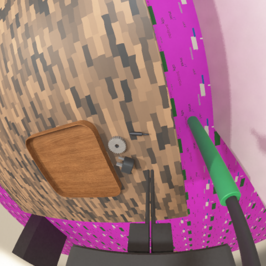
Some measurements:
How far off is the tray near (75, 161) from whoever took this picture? Around 46.5 cm.
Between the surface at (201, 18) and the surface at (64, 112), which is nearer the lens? The surface at (64, 112).
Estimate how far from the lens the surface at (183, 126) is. Around 115.1 cm.
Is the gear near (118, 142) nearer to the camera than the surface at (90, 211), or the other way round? The gear near (118, 142).
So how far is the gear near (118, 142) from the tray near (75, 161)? Around 17.8 cm.
